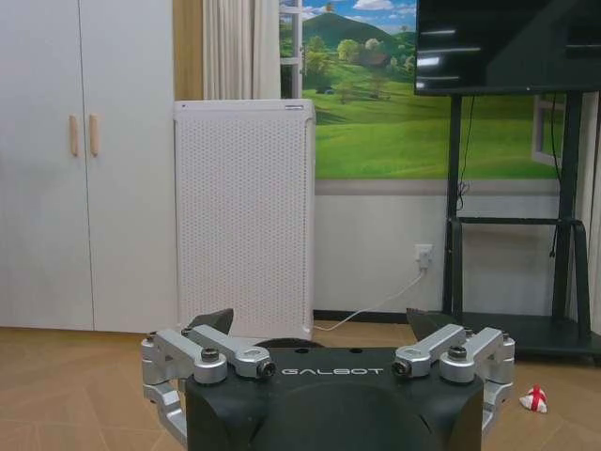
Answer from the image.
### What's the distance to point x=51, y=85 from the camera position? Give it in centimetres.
Depth: 155.6 centimetres.

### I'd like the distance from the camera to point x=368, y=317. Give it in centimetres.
202.1 centimetres from the camera.

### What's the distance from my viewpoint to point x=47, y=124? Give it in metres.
It's roughly 1.575 metres from the lens.

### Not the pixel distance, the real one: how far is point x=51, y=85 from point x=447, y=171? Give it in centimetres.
Looks like 188.0 centimetres.

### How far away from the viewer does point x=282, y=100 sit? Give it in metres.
I'd estimate 1.437 metres.

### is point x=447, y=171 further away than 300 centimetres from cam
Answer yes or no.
No

